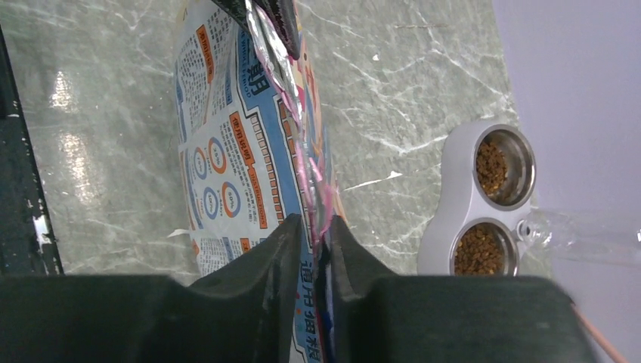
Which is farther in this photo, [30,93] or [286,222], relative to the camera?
[30,93]

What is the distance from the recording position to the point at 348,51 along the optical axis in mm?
477

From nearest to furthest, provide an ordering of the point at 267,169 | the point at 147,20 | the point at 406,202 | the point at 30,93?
the point at 267,169
the point at 30,93
the point at 147,20
the point at 406,202

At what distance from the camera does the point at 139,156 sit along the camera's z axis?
370mm

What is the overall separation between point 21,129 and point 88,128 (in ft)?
0.187

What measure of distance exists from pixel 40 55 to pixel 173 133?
0.492ft

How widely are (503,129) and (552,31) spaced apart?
0.180 meters

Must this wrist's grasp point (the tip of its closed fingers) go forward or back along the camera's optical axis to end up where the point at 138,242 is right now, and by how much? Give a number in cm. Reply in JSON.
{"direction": "forward", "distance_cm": 21.5}

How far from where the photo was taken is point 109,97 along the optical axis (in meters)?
0.363

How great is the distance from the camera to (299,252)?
5.19 inches

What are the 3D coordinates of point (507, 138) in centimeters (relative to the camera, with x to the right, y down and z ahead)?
(28.9, -6.7, 52.0)

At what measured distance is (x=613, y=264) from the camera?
388 mm

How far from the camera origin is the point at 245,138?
180mm

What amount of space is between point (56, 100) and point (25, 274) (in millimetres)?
181

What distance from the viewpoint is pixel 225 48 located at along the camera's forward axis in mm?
191

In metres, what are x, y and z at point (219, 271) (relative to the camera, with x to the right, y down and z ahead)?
(-0.027, 0.023, 0.081)

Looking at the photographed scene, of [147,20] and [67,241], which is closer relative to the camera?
[67,241]

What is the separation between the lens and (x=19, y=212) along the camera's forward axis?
1.073ft

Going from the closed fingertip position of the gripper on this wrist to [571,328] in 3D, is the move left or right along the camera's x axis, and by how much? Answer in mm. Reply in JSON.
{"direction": "right", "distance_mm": 29}

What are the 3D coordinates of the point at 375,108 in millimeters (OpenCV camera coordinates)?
(72, -106, 486)

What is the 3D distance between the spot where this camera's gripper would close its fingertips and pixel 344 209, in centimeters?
31.0

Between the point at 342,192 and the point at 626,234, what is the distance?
336 millimetres

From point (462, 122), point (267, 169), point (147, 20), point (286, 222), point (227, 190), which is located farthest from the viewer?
point (462, 122)

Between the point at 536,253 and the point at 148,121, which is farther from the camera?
the point at 536,253

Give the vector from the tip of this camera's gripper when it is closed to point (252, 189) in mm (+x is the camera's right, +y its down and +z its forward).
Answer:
(-37, -13, 38)

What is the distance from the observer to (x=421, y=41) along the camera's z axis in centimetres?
52.5
